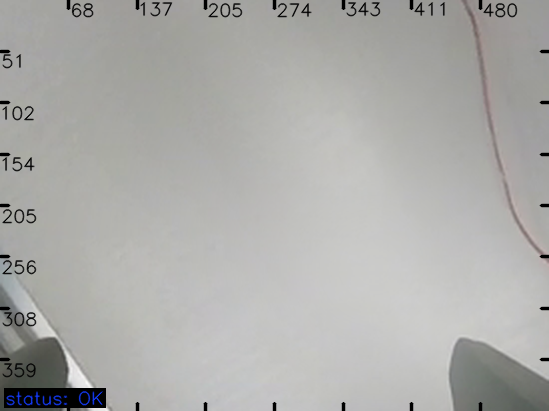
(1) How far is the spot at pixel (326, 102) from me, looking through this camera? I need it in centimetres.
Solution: 31.1
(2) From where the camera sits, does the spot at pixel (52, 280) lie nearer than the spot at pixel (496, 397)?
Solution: no
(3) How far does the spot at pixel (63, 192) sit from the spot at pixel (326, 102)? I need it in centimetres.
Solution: 11.7
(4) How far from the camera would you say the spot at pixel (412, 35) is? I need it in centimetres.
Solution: 30.4
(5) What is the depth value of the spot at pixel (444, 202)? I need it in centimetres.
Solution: 30.6
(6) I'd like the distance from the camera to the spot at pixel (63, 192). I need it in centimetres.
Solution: 33.2
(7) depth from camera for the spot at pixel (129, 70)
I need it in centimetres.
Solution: 32.3
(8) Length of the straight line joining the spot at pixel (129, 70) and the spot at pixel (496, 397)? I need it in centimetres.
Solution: 23.8
